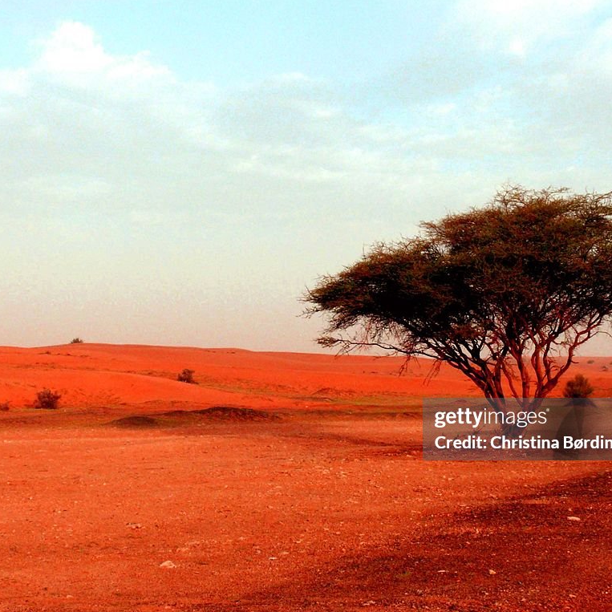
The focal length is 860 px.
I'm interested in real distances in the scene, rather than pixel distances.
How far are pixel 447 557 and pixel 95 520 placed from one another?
5.12 metres

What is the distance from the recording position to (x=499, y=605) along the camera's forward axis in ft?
22.6

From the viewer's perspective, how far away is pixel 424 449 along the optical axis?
2136cm

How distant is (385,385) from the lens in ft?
225

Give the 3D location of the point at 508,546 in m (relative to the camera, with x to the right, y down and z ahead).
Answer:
(2.22, 2.63, 9.35)

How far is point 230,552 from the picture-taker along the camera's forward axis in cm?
957

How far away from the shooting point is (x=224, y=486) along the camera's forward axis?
14.7 meters

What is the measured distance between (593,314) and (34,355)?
5934cm

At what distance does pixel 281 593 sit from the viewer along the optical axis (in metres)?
7.61

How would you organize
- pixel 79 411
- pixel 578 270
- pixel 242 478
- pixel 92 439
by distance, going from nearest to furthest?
pixel 242 478
pixel 578 270
pixel 92 439
pixel 79 411

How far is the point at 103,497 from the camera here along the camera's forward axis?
13.6m

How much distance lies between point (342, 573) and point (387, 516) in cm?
347

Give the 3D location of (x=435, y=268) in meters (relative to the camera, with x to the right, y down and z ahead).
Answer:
(3.15, -0.91, 20.69)

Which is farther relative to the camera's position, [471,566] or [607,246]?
[607,246]

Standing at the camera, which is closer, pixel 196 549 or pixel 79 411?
pixel 196 549

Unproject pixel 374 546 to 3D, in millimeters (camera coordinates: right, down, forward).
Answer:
(771, 2681, 9599)

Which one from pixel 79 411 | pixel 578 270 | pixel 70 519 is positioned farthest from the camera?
pixel 79 411

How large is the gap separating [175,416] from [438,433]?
10906 mm

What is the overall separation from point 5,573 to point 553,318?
48.9ft

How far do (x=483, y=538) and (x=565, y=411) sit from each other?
54.6 feet

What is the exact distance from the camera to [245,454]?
20.0m

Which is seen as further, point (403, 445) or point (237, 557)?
point (403, 445)

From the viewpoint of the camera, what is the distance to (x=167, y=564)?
29.4ft
